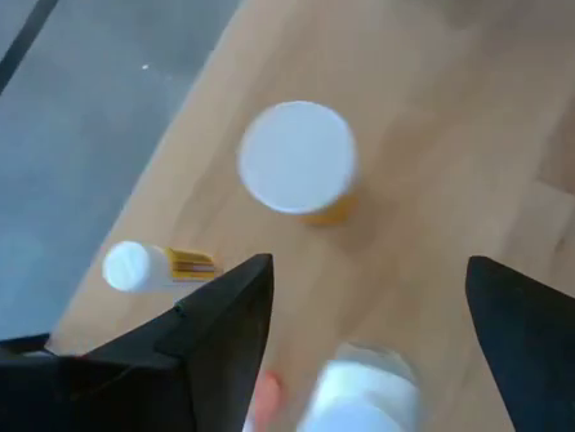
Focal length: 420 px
For a straight-on approach to the white cap seen at [295, 163], what lateral and vertical repositioning does the gripper need first in cm? Just the number. Positive means right and down.
Answer: -2.7, -1.5
how far ahead of the gripper tips is the white cap seen at [295, 163] along its axis
Answer in cm. Just the number.
Answer: 5.9
